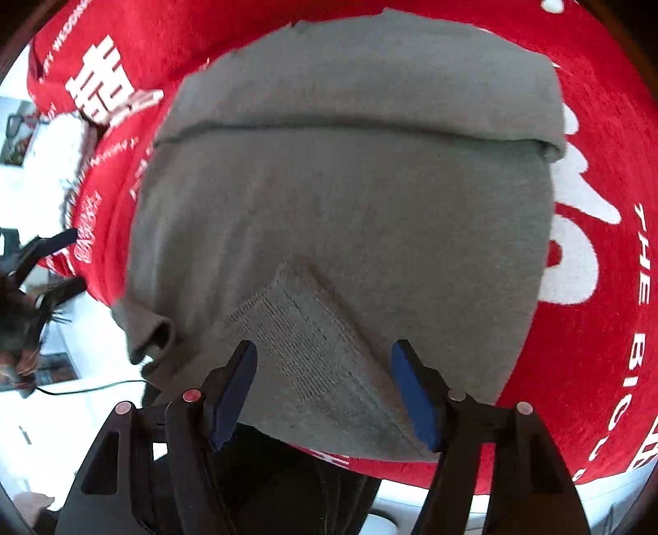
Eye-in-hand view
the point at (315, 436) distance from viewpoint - 14.2 centimeters
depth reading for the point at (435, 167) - 13.7 centimeters
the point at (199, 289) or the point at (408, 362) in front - The point at (408, 362)
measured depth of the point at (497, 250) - 12.5 centimeters
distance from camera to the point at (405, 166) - 14.2 centimeters
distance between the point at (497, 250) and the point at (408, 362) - 9.1 centimeters
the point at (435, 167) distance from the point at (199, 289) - 19.5 centimeters
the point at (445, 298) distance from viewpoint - 13.4 centimeters
